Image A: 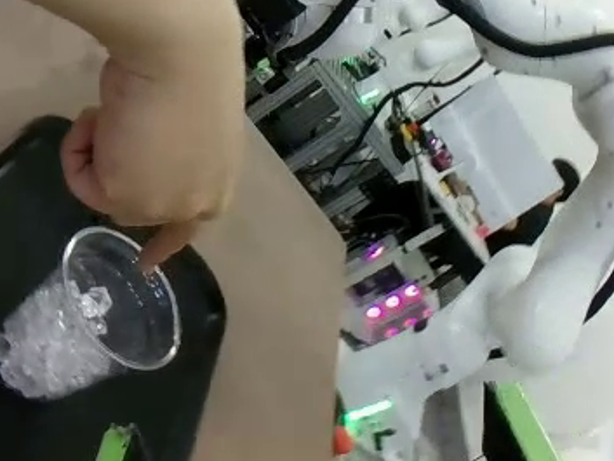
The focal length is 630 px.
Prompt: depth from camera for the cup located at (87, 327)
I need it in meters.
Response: about 0.33 metres

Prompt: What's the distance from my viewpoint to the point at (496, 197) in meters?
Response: about 2.59 metres

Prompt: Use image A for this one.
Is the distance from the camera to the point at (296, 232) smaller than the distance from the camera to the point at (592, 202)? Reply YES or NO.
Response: NO

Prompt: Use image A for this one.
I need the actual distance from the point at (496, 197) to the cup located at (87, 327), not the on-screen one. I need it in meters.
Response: about 2.46 metres

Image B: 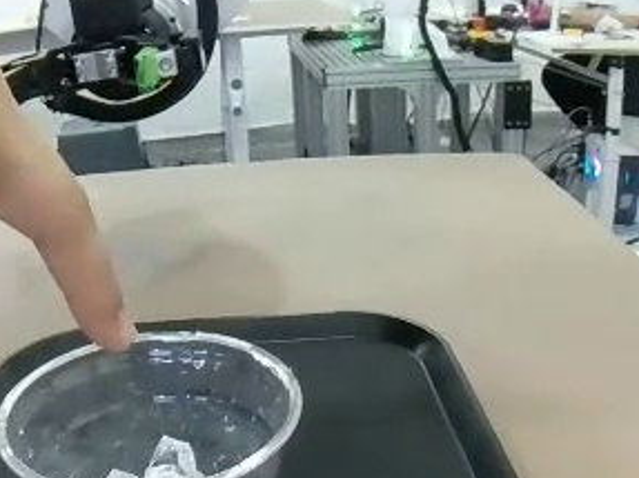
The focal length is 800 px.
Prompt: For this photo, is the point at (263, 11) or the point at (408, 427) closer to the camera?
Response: the point at (408, 427)

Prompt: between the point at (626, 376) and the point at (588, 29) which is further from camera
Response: the point at (588, 29)

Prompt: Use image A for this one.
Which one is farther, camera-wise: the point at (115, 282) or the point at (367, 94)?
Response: the point at (367, 94)

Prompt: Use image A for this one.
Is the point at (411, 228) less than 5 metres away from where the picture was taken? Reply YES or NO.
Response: YES

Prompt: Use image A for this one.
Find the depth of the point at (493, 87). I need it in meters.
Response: about 2.59 metres

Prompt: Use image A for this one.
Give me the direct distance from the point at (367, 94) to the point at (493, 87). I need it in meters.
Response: about 0.56 metres

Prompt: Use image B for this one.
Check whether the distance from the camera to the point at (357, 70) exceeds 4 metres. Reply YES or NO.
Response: NO

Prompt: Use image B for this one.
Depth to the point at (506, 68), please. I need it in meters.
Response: about 2.34 metres

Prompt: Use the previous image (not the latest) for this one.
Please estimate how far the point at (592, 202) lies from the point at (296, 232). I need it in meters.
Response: about 0.42 metres

